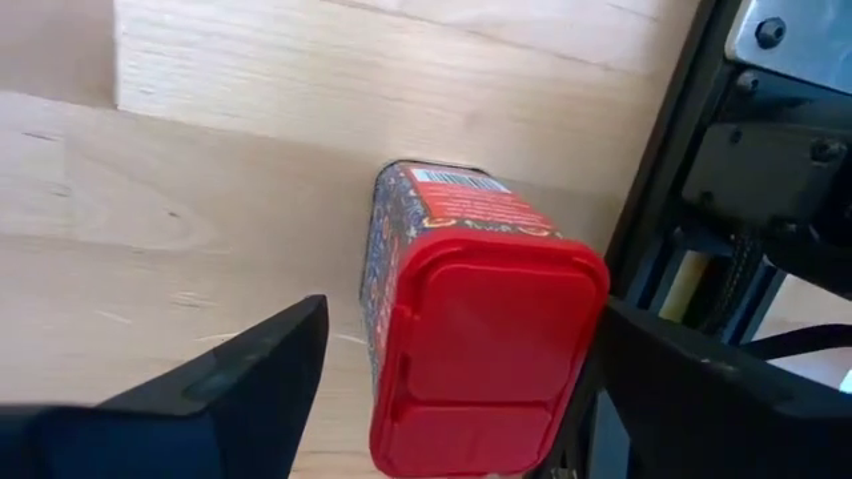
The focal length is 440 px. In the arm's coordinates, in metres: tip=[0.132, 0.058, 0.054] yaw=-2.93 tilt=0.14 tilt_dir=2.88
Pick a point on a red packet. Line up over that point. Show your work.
Red packet: at (474, 331)
Where the gripper would land: (467, 312)
Offset right in the picture ≈ -0.002 m
Offset up in the picture ≈ 0.006 m (measured parallel to the ground, though from here the point appears below the landing spot)
Picture right, in the arm's axes = (cos(yaw), sin(yaw)) = (cos(-2.93), sin(-2.93)) = (-0.978, -0.210)
Picture up, in the arm's axes = (-sin(yaw), cos(yaw)) = (0.210, -0.978)
Move = offset right × picture right + offset up × picture up = -0.002 × (-0.978, -0.210) + 0.006 × (0.210, -0.978) = (0.003, -0.005) m
Goal = tip + move = (0.132, 0.058) + (0.003, -0.005) = (0.135, 0.053) m
Length of the move = √(0.003² + (-0.005)²) = 0.006 m
Lined up already (within 0.02 m)? 0.006 < 0.02, so yes
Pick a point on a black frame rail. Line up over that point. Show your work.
Black frame rail: at (679, 159)
Where the gripper would land: (467, 312)
Offset right in the picture ≈ 0.087 m
Offset up in the picture ≈ 0.024 m
Picture right, in the arm's axes = (cos(yaw), sin(yaw)) = (cos(-2.93), sin(-2.93)) = (-0.978, -0.210)
Picture up, in the arm's axes = (-sin(yaw), cos(yaw)) = (0.210, -0.978)
Move = offset right × picture right + offset up × picture up = 0.087 × (-0.978, -0.210) + 0.024 × (0.210, -0.978) = (-0.080, -0.042) m
Goal = tip + move = (0.132, 0.058) + (-0.080, -0.042) = (0.052, 0.016) m
Length of the move = √((-0.080)² + (-0.042)²) = 0.090 m
Lined up already (within 0.02 m)? 0.090 ≥ 0.02, so no
